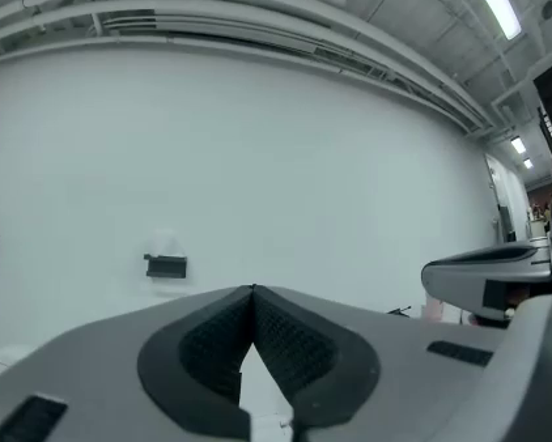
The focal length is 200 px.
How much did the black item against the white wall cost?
Can't tell from the photo
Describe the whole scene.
A gripper with dark, textured fingers sits at the bottom of the view, facing a large, mostly bare white wall. Pale pipes run along the ceiling above, with bright lights at the right. A small black item is against the wall left of centre, and a grey and black device shows at the right edge.
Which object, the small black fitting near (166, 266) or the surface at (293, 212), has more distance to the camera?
surface at (293, 212)
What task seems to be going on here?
Unclear; no object is being handled
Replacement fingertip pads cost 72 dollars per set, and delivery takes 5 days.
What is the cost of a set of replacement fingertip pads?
A set of replacement fingertip pads costs 72 dollars.
